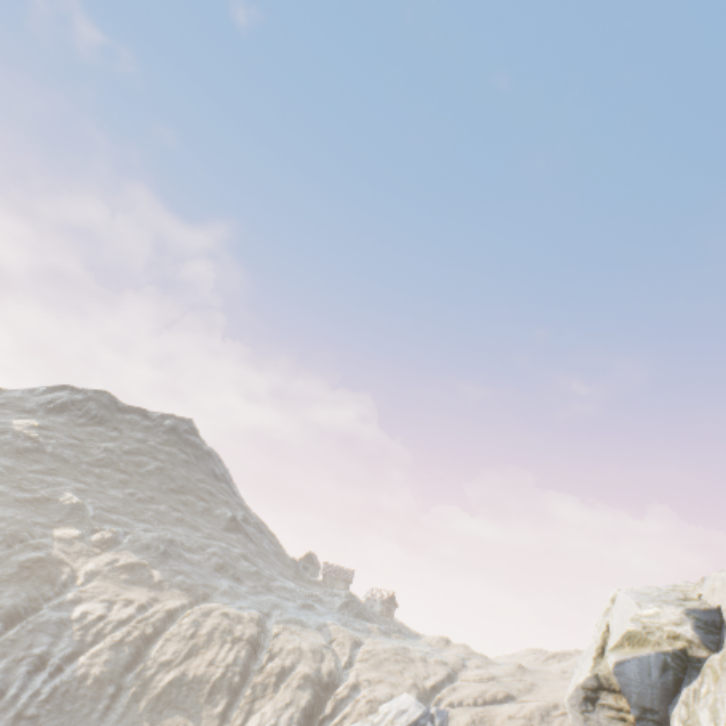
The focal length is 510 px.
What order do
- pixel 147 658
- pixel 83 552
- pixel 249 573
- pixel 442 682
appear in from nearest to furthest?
pixel 147 658 → pixel 442 682 → pixel 83 552 → pixel 249 573

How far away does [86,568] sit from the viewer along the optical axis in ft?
177

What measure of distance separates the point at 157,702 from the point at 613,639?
3319cm

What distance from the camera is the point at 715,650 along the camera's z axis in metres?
22.7

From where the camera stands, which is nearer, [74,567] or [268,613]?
[74,567]

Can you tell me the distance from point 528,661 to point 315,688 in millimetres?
40854

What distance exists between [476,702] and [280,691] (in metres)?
18.1

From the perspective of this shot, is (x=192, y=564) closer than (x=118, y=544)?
No

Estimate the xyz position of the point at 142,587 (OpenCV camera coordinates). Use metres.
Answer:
(-25.36, 25.70, 55.12)

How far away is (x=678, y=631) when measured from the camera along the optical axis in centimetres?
2374

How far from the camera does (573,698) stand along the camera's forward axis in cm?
2703

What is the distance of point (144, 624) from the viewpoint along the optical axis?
4694 centimetres

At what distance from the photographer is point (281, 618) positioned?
6062 cm

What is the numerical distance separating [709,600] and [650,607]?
2436 mm

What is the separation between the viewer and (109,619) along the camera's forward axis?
4550 centimetres

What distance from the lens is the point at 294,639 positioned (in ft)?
176

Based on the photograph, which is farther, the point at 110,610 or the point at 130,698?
the point at 110,610

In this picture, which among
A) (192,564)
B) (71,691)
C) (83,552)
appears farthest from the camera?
(192,564)

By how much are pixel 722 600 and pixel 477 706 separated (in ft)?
103

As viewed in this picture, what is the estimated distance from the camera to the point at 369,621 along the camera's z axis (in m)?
79.2

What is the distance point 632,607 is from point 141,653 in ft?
129

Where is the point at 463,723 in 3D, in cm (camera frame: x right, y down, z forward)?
(763, 2903, 4198)

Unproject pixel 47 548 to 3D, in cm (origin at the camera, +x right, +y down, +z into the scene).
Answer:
(-3565, 2087, 5306)
